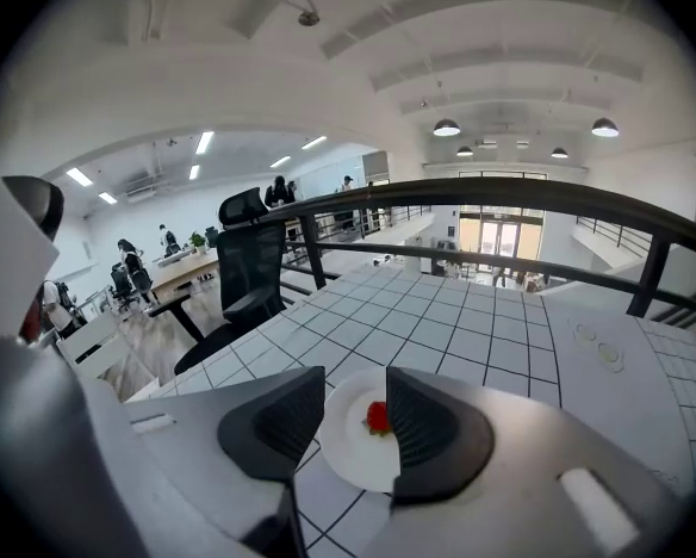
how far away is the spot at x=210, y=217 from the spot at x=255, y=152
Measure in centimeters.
271.3 cm

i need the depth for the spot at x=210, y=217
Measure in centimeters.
521.4 cm

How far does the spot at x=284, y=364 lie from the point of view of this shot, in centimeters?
28.1 cm

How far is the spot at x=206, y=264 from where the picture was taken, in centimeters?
120.3 cm

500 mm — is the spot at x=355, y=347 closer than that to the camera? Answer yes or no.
yes

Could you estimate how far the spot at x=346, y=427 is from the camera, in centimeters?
17.5 cm

